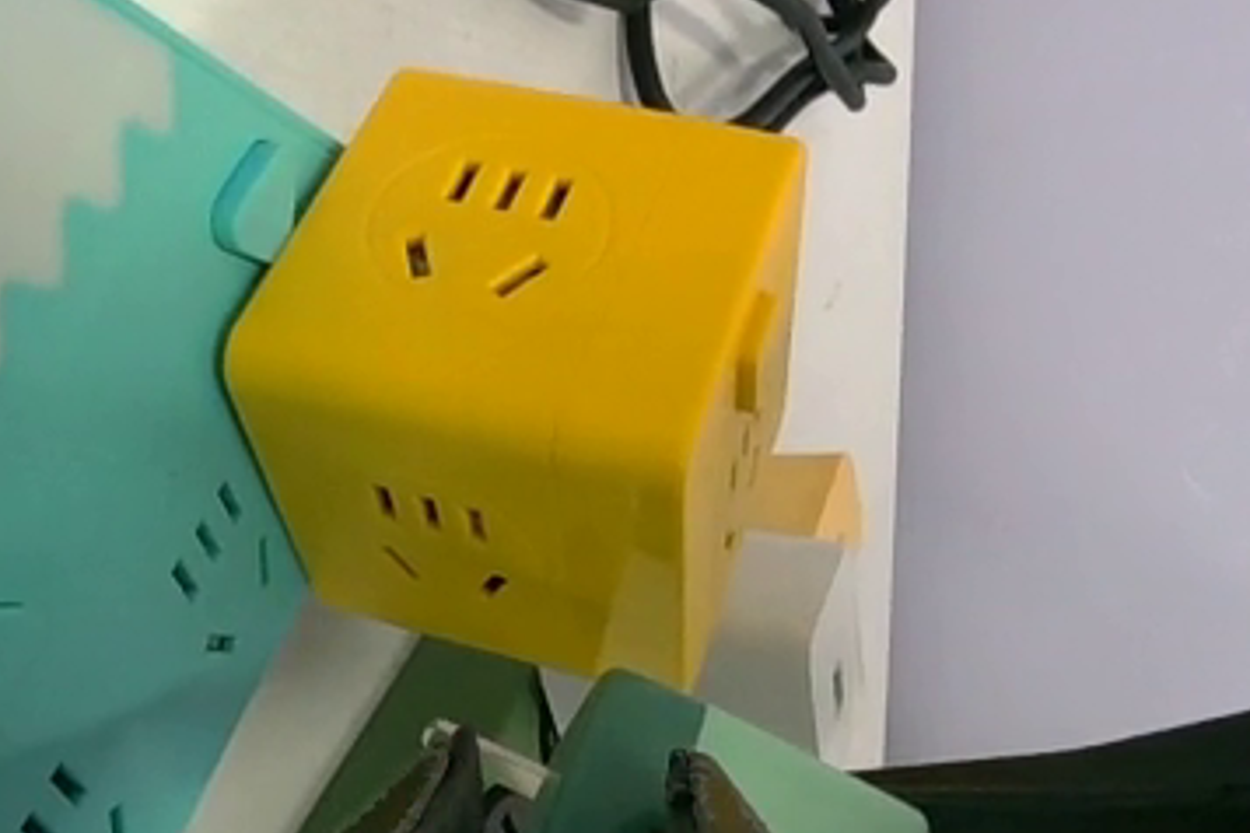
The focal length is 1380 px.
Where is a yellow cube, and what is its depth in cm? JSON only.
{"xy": [509, 351], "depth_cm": 16.1}
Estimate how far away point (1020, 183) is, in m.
0.694
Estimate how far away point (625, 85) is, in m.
0.350
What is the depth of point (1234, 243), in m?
0.660
